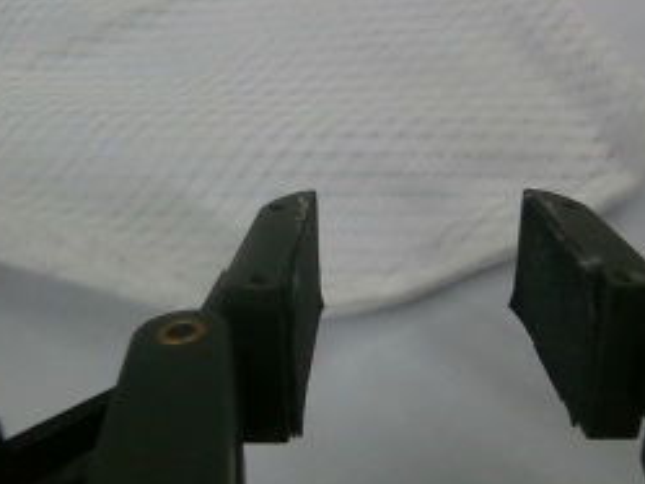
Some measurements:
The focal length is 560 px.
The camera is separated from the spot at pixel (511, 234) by 5.9 in.
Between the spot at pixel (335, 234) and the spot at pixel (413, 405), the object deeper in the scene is the spot at pixel (335, 234).
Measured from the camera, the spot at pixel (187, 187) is 7.0 in away.
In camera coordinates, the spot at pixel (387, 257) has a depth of 6.2 in.
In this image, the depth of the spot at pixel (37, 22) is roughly 9.1 in.
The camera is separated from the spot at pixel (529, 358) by 5.4 in.
